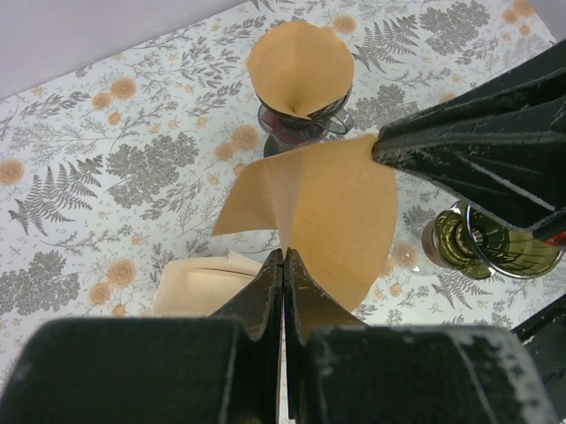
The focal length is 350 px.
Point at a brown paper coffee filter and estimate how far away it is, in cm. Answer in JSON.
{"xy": [299, 64], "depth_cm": 39.3}
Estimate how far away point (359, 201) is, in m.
0.172
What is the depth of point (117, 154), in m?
0.545
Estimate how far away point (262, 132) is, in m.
0.570
